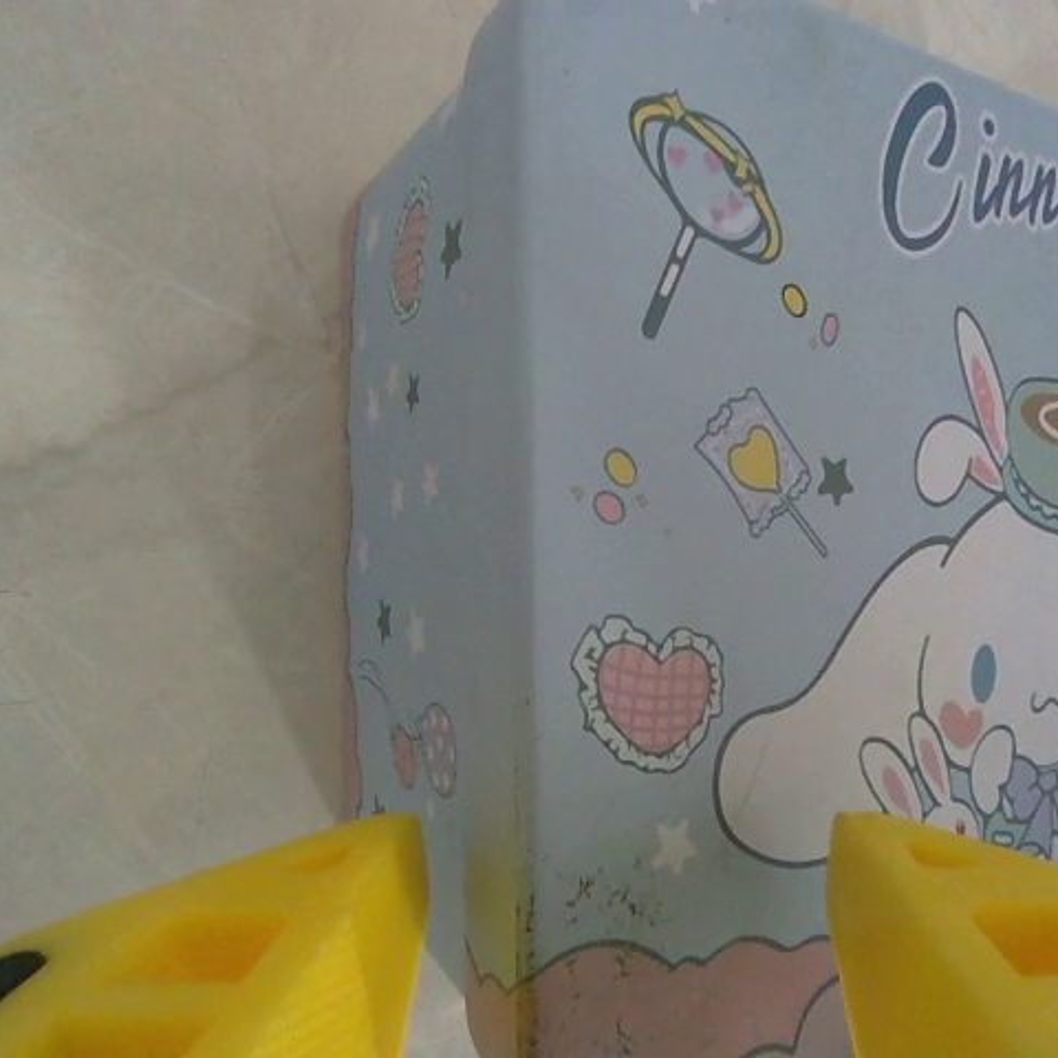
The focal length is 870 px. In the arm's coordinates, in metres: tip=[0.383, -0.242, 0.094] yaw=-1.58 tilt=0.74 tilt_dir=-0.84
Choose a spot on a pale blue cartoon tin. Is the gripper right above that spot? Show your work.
Pale blue cartoon tin: pixel (810, 444)
Going straight down, the gripper lands at: (627, 859)
Offset right in the picture ~ 0.021 m
Offset up in the picture ~ 0.045 m
Picture right, in the arm's axes = (cos(yaw), sin(yaw)) = (cos(-1.58), sin(-1.58)) = (-0.009, -1.000)
Picture up, in the arm's axes = (-sin(yaw), cos(yaw)) = (1.000, -0.009)
Move = offset right * picture right + offset up * picture up = 0.021 * (-0.009, -1.000) + 0.045 * (1.000, -0.009) = (0.045, -0.021) m
Target = tip + move = (0.383, -0.242) + (0.045, -0.021) = (0.428, -0.263) m
Distance to move = sqrt(0.045**2 + (-0.021)**2) = 0.050 m
Lined up (within 0.02 m)? 0.050 >= 0.02, so no
